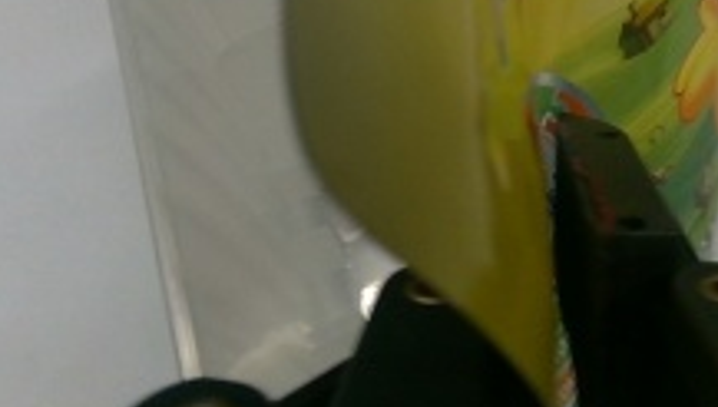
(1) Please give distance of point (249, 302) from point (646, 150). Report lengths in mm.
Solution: My estimate is 125 mm.
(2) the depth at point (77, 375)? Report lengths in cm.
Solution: The depth is 21.1 cm.
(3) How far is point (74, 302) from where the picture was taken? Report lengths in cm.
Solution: The depth is 22.2 cm.
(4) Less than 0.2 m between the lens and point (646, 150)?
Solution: Yes
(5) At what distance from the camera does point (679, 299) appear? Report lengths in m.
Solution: Point (679, 299) sits about 0.068 m away.
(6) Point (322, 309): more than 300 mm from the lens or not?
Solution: No
